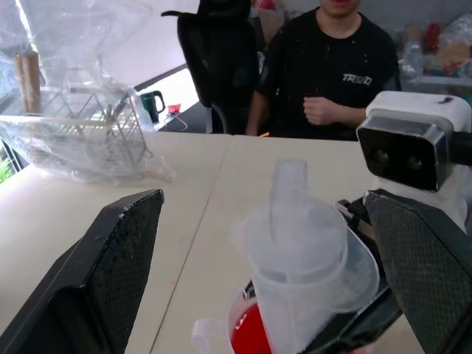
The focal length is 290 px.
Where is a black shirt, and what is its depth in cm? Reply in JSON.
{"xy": [332, 67], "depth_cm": 95.0}
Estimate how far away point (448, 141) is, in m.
0.132
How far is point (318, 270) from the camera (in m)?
0.111
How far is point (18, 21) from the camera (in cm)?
34.9
